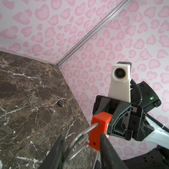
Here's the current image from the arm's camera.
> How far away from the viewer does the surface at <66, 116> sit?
57.6 centimetres
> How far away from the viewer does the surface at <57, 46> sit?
70.2 centimetres
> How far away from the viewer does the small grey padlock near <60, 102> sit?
57.5 centimetres
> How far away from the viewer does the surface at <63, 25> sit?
57.7 centimetres
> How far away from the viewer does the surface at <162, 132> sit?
30.0 centimetres
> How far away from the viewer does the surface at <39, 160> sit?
32.7 centimetres
